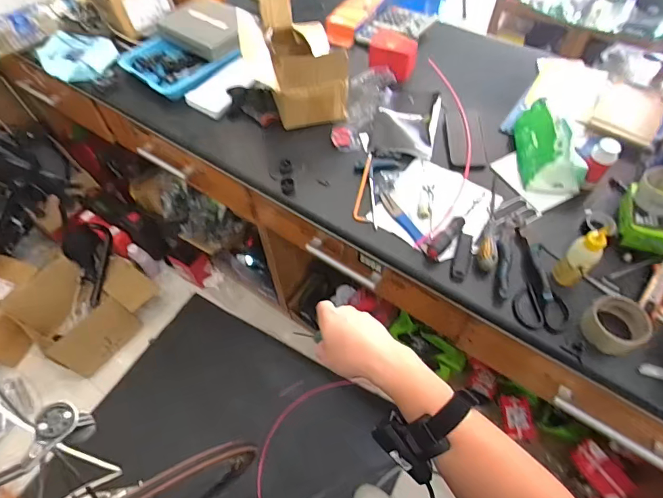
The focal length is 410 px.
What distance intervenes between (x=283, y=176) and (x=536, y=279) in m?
0.53

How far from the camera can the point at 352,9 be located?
1.15m

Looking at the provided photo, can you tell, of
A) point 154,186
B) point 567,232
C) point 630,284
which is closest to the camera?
point 630,284

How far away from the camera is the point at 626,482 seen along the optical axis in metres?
1.08

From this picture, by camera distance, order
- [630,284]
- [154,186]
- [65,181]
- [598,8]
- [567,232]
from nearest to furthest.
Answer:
[630,284] < [567,232] < [154,186] < [65,181] < [598,8]

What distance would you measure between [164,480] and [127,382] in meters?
0.79

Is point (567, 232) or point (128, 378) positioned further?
point (128, 378)

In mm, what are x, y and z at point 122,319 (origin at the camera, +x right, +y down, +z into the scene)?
(-781, 261, 1544)

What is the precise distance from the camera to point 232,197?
1.07 metres

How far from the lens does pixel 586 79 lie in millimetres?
985

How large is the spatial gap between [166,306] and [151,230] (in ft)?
1.04

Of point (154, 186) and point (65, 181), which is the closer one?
point (154, 186)

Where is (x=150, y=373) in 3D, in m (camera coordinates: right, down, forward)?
(-0.665, 0.456, 1.522)

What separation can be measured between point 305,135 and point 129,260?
1.09m

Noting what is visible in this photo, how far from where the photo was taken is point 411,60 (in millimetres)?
1002

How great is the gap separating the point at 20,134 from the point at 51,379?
93.1 centimetres

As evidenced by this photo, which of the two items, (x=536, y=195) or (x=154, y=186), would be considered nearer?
(x=536, y=195)

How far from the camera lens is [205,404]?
1529 millimetres

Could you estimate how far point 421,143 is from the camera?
2.971 feet

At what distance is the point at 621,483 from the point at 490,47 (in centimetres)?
128.0

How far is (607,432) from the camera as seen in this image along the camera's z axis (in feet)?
2.47

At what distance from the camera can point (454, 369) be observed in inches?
54.64

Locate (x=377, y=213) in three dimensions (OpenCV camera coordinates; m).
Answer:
(0.091, -0.069, 0.809)
